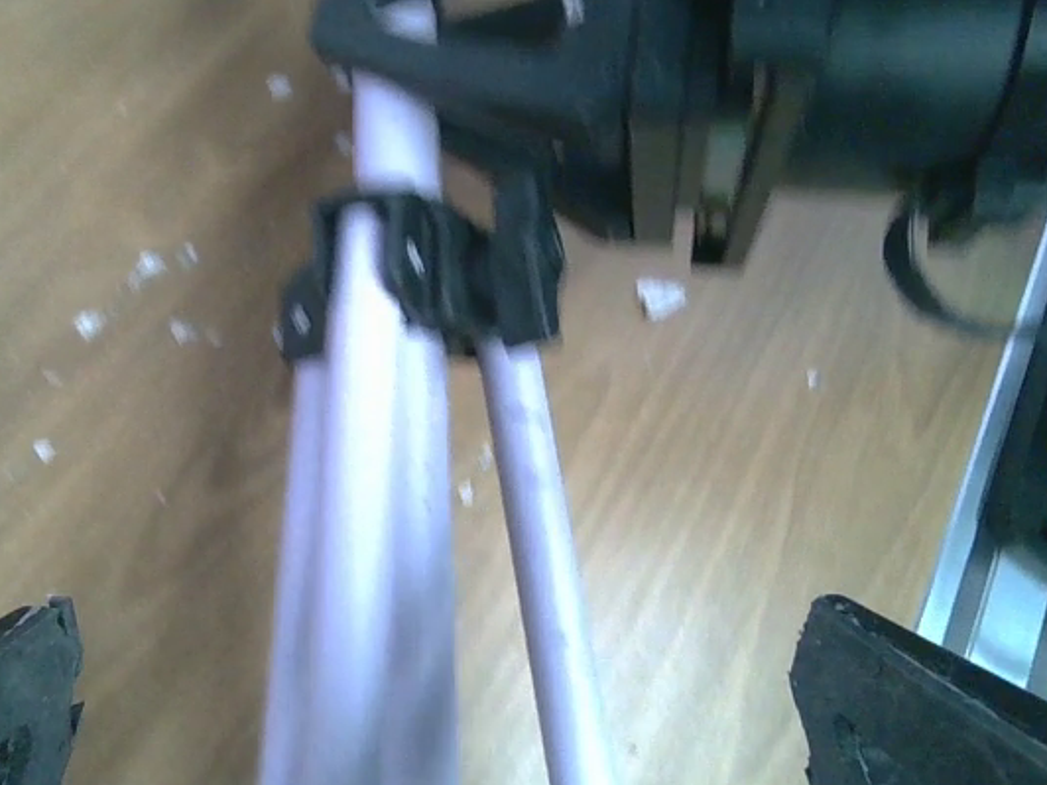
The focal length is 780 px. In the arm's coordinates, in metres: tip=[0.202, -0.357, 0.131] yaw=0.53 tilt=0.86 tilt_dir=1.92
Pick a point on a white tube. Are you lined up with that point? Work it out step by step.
White tube: at (542, 547)
Where the gripper would land if it went straight down: (398, 661)
Gap right in the image ≈ 0.030 m
Gap up in the image ≈ 0.021 m
Image right, in the arm's axes = (cos(yaw), sin(yaw)) = (cos(0.53), sin(0.53)) = (0.863, 0.506)
Image up, in the arm's axes = (-sin(yaw), cos(yaw)) = (-0.506, 0.863)
Move = gap right × image right + gap up × image up = 0.030 × (0.863, 0.506) + 0.021 × (-0.506, 0.863) = (0.015, 0.033) m
Goal = tip + move = (0.202, -0.357) + (0.015, 0.033) = (0.217, -0.324) m
Length of the move = √(0.015² + 0.033²) = 0.036 m
Lined up (within 0.02 m)? 0.036 ≥ 0.02, so no
